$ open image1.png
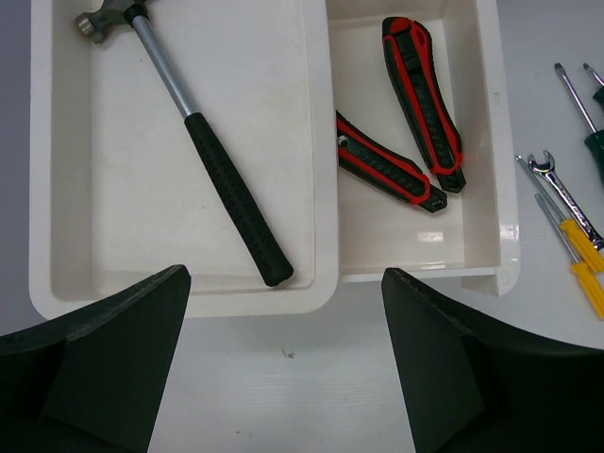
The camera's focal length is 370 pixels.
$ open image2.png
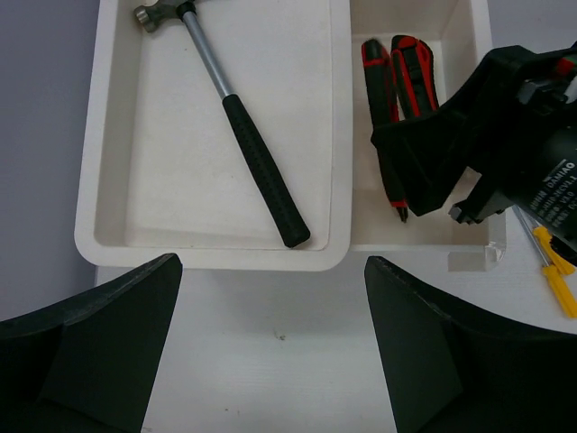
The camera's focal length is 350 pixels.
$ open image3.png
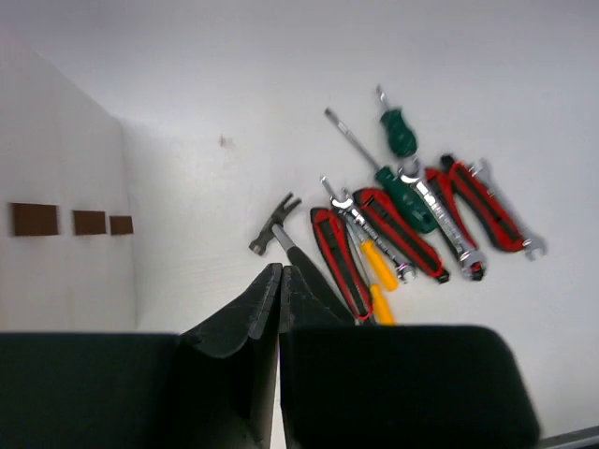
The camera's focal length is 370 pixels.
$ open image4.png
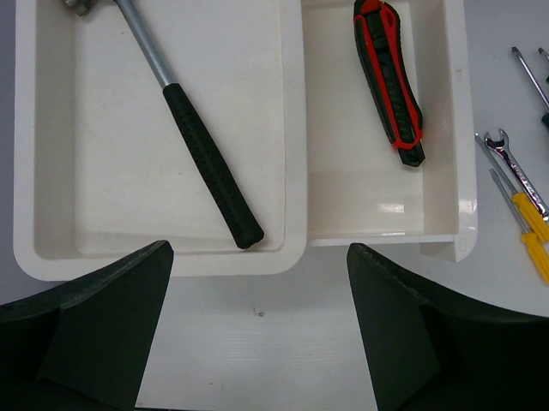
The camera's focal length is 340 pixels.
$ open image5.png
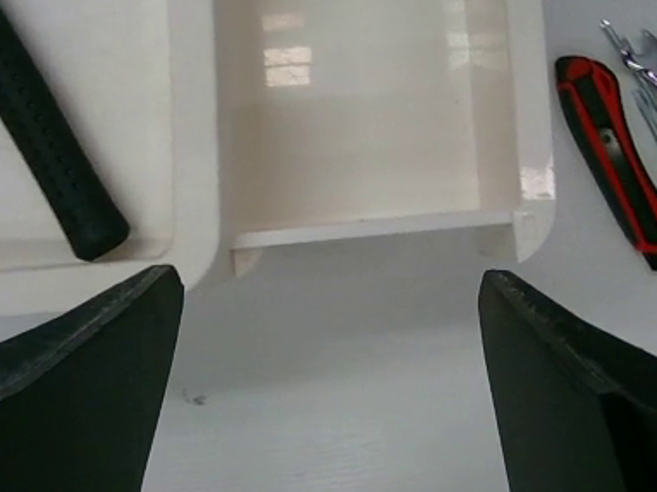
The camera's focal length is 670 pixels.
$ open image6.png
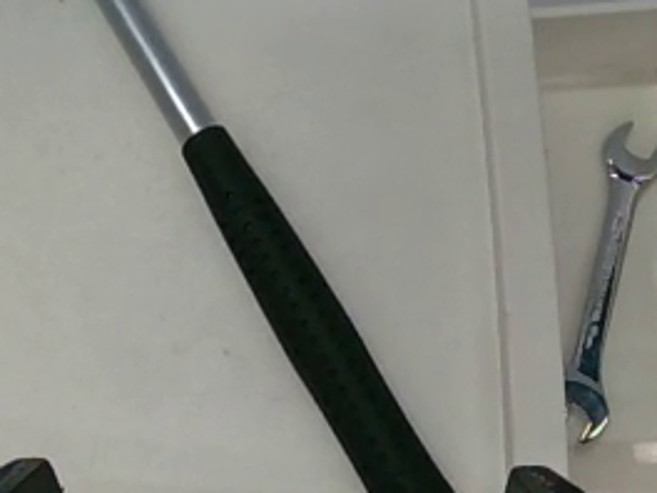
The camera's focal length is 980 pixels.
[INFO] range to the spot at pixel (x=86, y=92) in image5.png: 23.4 centimetres
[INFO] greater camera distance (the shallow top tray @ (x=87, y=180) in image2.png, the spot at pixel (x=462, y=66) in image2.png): the spot at pixel (x=462, y=66) in image2.png
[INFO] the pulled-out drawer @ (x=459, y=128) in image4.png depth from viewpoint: 24.1 centimetres
